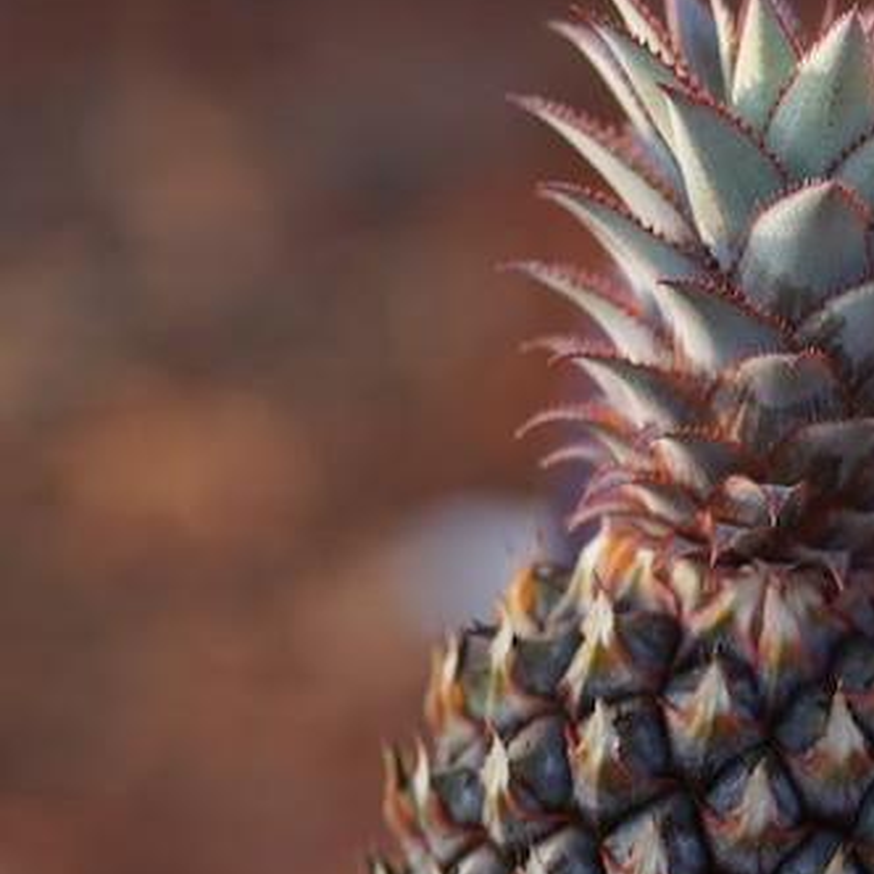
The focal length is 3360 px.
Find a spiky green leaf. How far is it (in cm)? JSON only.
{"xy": [719, 172], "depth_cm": 58.1}
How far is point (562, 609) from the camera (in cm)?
59.4
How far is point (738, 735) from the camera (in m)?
0.567
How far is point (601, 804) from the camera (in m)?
0.569
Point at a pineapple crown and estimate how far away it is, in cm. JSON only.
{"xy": [785, 269], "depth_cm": 57.6}
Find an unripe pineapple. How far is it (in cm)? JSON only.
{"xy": [735, 798], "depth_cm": 56.5}
